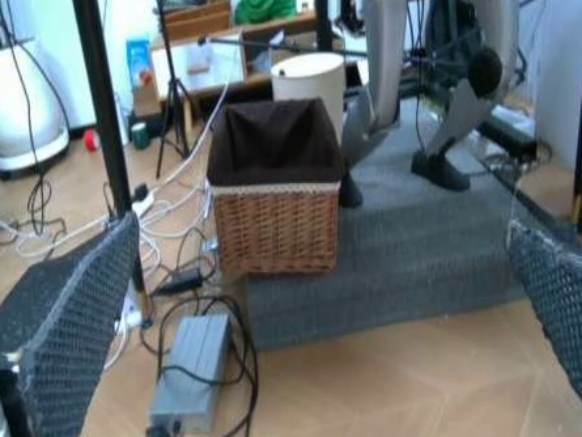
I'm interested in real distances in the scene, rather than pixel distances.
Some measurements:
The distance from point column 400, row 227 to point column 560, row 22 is 0.93 meters.
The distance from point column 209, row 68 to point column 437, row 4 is 1.23 meters.
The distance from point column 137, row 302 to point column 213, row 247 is 0.25 meters.
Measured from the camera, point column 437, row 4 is 2.26 meters away.
